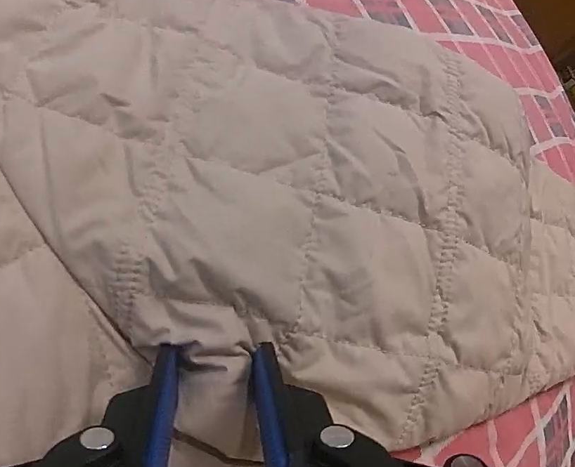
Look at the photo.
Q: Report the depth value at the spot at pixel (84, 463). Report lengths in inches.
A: 2.4 inches
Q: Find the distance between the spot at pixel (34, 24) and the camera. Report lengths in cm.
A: 11.3 centimetres
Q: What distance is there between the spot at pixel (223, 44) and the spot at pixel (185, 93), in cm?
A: 2.8 centimetres
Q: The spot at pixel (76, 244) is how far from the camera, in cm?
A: 10.4 centimetres
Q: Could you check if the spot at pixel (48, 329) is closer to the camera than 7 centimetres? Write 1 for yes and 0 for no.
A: 0
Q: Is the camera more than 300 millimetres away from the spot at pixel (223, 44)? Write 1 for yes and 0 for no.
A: 0
